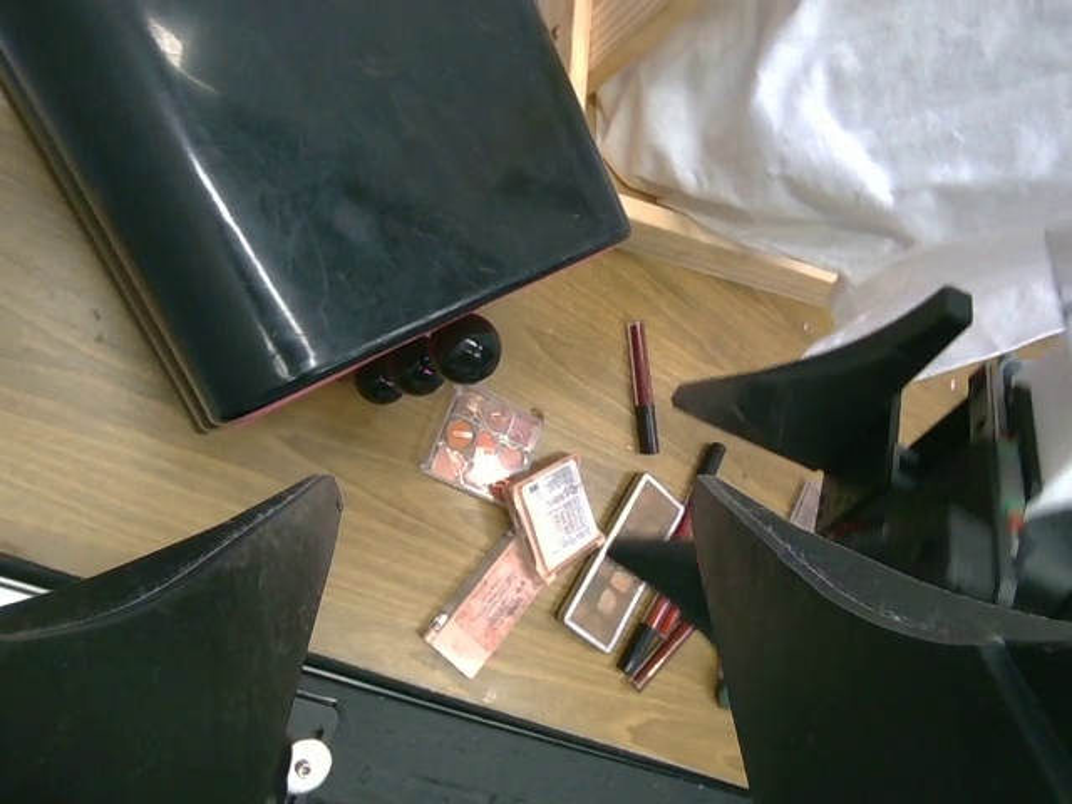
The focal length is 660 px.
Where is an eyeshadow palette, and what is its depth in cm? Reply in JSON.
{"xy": [486, 439], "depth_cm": 43.8}
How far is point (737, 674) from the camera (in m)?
0.12
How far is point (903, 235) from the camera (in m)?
0.37
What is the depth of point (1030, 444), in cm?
19.3
